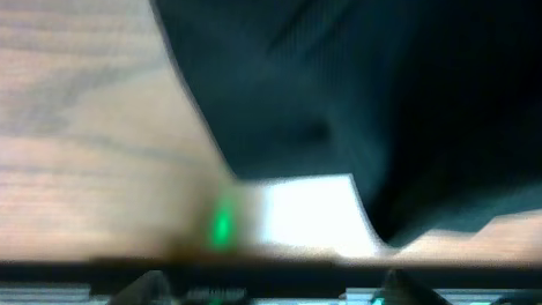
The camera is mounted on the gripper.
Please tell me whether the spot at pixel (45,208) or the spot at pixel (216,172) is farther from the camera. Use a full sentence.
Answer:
When the spot at pixel (45,208) and the spot at pixel (216,172) are compared by camera distance, the farther is the spot at pixel (45,208).
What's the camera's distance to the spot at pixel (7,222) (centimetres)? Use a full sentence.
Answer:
From the viewpoint of this photo, the spot at pixel (7,222) is 24.7 centimeters away.
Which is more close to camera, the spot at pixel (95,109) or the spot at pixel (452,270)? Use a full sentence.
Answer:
Between the spot at pixel (95,109) and the spot at pixel (452,270), the one closer to the camera is the spot at pixel (95,109).
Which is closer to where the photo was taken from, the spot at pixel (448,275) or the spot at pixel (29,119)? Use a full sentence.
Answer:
Between the spot at pixel (448,275) and the spot at pixel (29,119), the one that comes first in depth is the spot at pixel (29,119).
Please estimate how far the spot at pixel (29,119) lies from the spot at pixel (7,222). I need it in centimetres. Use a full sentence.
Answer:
The actual distance between the spot at pixel (29,119) and the spot at pixel (7,222) is close to 12.1 centimeters.
